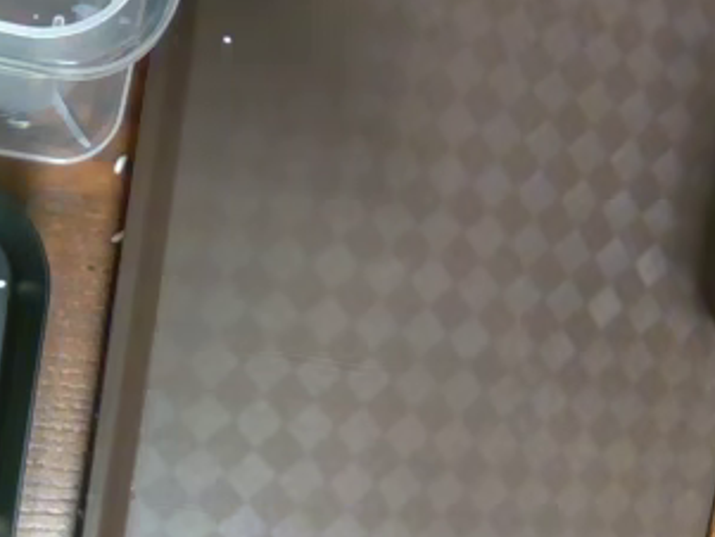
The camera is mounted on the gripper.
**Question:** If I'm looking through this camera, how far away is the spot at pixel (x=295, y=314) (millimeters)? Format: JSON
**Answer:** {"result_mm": 252}

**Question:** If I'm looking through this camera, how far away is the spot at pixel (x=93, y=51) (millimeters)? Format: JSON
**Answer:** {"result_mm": 131}

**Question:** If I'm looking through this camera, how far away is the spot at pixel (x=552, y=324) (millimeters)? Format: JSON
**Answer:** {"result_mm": 293}

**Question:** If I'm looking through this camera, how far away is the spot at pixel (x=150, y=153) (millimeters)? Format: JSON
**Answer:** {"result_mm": 233}

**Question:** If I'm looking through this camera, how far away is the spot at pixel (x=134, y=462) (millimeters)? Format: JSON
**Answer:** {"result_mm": 230}

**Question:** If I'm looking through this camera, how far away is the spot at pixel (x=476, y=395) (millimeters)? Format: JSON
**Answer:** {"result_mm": 280}

